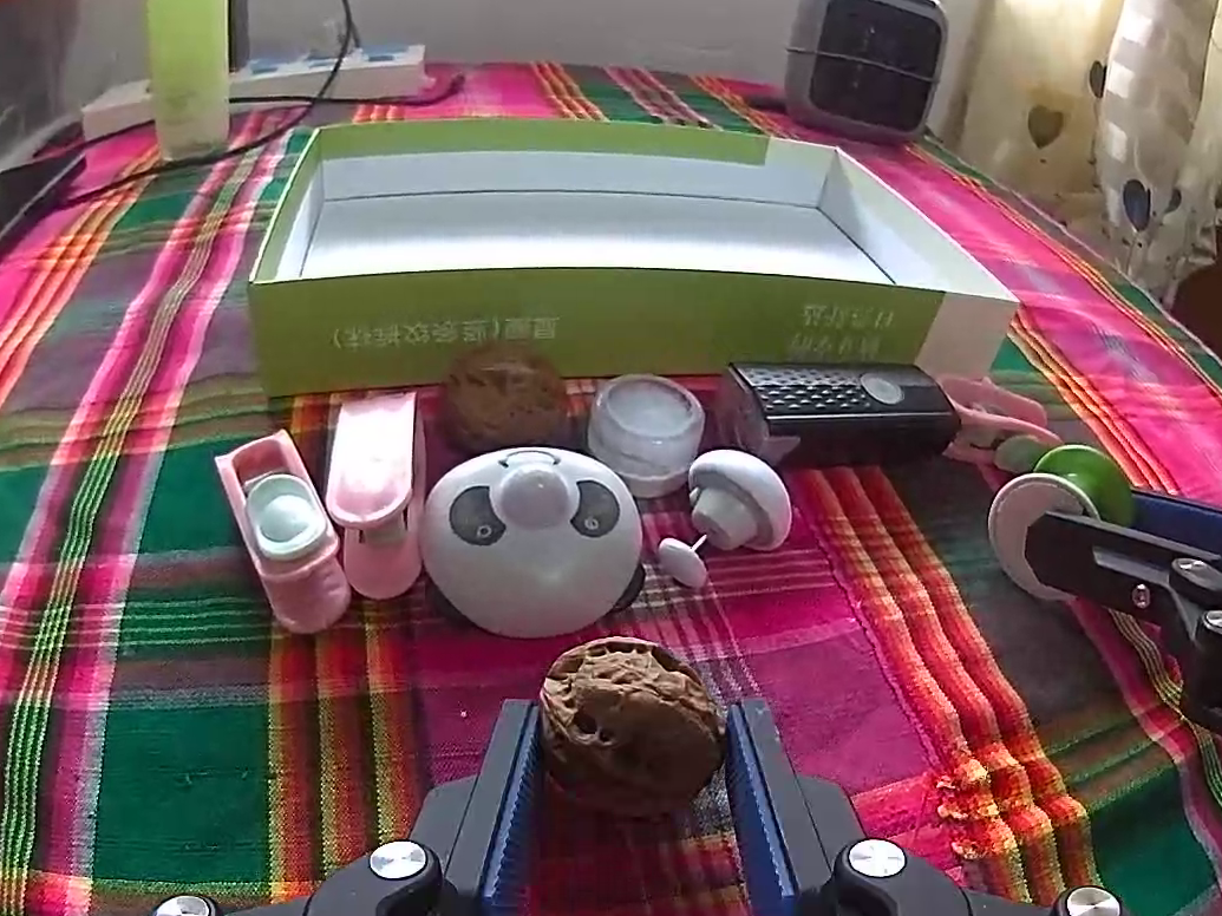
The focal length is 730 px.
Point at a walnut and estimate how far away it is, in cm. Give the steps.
Location: (629, 721)
Opposite edges: (542, 727), (723, 727)
Span in the image = 723 - 542 = 181 px
Actual span ≈ 2.8 cm
Depth = focal length · actual span / span in the image = 730 · 2.8 / 181 = 11.3 cm
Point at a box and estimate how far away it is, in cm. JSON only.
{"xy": [616, 247], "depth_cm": 26.6}
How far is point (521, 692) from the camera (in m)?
0.137
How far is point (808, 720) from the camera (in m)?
0.141
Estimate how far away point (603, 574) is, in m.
0.145
